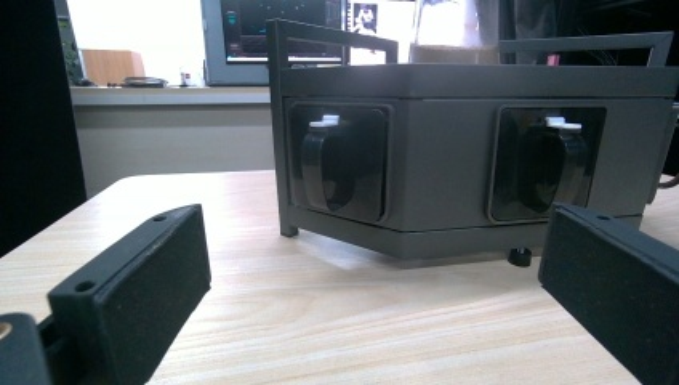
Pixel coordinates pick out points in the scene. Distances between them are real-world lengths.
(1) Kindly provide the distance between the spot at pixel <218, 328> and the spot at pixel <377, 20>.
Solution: 189.7 cm.
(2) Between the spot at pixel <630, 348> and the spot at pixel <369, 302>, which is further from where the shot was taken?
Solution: The spot at pixel <369, 302>.
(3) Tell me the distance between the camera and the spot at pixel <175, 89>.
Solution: 140.9 cm.
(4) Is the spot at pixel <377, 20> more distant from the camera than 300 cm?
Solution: No.
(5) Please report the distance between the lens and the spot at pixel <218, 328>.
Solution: 19.8 cm.
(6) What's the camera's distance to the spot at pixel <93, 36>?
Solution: 334.3 cm.
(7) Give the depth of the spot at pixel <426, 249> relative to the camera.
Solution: 25.7 cm.
